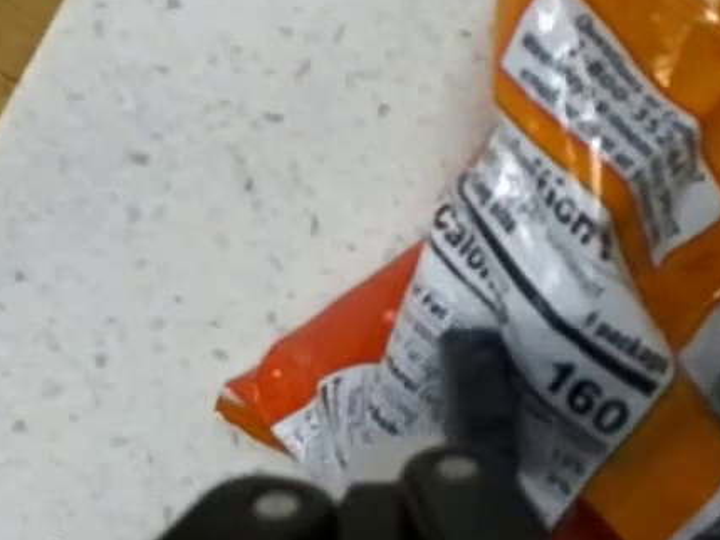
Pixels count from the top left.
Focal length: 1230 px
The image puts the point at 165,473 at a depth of 22.1 cm.
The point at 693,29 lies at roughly 16.2 cm from the camera.
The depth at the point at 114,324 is 21.4 cm.
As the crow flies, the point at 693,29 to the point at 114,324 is 10.9 cm.
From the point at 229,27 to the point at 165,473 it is 8.0 cm.
